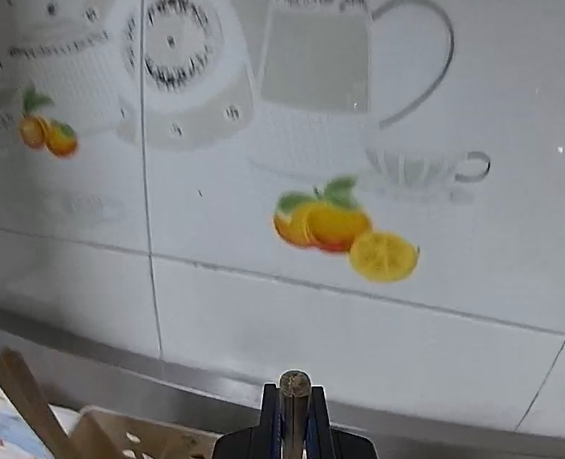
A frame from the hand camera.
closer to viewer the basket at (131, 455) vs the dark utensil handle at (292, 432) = the dark utensil handle
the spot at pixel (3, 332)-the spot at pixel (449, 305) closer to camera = the spot at pixel (449, 305)
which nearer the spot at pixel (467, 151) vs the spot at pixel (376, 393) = the spot at pixel (467, 151)
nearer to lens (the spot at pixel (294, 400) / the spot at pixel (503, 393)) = the spot at pixel (294, 400)
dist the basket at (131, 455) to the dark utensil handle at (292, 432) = 26.1 centimetres
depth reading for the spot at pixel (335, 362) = 33.9 centimetres
